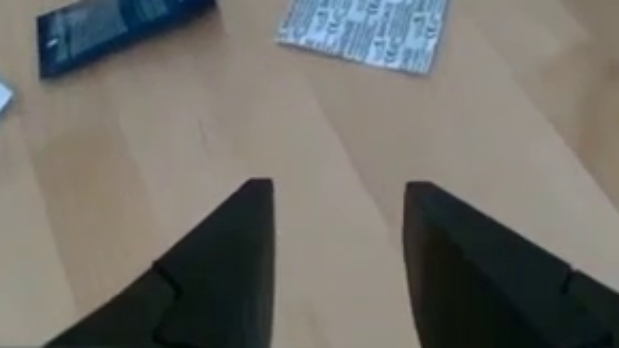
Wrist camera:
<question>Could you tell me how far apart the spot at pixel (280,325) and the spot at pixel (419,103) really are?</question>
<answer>~12.5 cm</answer>
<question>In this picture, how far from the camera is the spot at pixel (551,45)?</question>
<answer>35.0 cm from the camera.</answer>
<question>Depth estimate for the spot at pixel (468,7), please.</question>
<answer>Estimated at 36.2 cm.</answer>
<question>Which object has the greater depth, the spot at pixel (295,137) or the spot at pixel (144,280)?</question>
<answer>That's the spot at pixel (295,137).</answer>
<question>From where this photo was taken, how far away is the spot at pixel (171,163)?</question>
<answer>Close to 33.8 cm.</answer>
